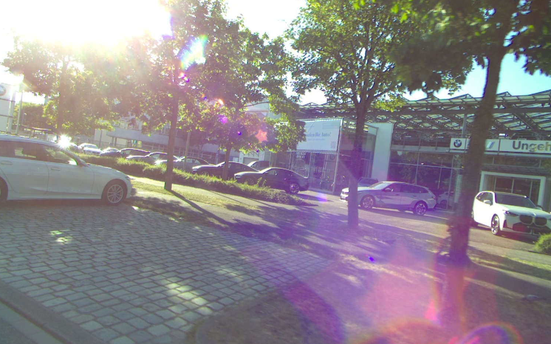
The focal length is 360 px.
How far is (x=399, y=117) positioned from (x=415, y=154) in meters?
7.06

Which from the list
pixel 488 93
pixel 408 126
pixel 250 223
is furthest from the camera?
pixel 408 126

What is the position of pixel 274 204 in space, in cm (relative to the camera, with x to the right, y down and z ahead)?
(-2, 127, 1458)

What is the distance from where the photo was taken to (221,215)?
10.0 m

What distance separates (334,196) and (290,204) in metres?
11.0

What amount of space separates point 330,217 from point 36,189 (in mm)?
8657

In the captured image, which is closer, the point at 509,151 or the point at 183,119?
the point at 183,119

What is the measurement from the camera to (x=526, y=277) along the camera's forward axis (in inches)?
284

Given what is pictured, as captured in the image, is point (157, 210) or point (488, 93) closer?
point (488, 93)

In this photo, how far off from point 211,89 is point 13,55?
39.8 ft

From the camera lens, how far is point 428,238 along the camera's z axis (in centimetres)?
1077

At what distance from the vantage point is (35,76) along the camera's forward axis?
19.4 m

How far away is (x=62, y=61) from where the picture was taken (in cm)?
1825

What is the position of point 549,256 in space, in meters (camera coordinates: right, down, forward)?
(7.84, 2.33, 10.43)

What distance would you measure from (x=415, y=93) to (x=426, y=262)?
12.9 feet

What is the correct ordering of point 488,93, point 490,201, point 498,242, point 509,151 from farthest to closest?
point 509,151, point 490,201, point 498,242, point 488,93

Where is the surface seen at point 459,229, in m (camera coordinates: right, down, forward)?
(2.06, 0.62, 4.06)

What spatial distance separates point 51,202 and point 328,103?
8633 millimetres

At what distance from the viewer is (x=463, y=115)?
109ft

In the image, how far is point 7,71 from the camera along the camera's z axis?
1659 cm

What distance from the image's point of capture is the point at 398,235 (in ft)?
34.4

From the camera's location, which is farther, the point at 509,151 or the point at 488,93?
the point at 509,151

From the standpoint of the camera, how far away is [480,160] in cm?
408
